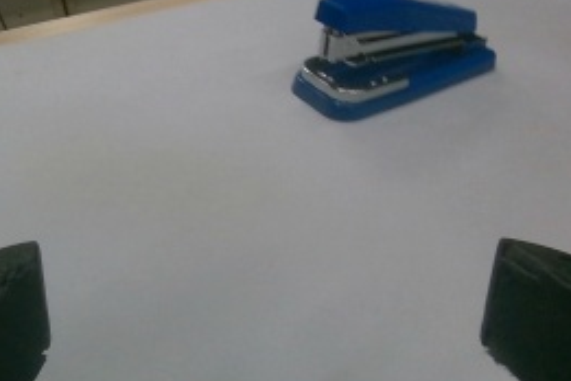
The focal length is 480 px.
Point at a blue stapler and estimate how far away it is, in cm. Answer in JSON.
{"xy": [401, 47], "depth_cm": 28.2}
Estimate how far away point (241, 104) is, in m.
0.291
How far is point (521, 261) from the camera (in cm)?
8.2
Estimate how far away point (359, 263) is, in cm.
19.4
